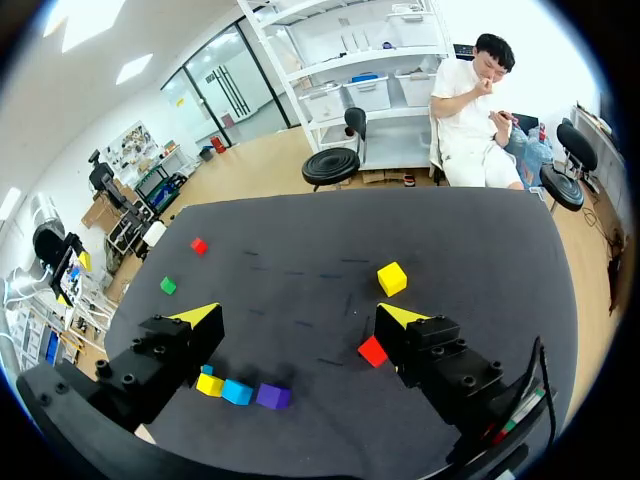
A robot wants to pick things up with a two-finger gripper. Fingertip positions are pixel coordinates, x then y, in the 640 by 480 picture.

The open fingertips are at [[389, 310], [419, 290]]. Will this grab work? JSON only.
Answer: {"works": false, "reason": "misses"}

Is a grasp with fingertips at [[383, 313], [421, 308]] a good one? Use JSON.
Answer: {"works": false, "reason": "misses"}

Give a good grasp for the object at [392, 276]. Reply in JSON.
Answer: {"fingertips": [[376, 292], [407, 274]]}

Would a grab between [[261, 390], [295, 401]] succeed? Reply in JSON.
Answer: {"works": true}

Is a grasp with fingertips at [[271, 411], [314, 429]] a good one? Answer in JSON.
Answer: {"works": false, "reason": "finger_hits_object"}

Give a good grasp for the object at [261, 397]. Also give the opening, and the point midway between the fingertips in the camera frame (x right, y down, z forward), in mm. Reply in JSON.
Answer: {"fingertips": [[270, 372], [286, 421]], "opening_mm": 77, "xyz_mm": [-36, 214, 212]}

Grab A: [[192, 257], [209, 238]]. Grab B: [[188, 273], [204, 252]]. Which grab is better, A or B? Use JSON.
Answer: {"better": "A", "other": "misses"}

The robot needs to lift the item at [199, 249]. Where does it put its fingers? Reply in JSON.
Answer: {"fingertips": [[193, 256], [210, 240]]}

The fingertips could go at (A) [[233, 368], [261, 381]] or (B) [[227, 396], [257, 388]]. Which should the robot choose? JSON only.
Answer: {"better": "B", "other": "misses"}

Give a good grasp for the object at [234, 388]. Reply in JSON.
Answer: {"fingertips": [[238, 405], [247, 380]]}

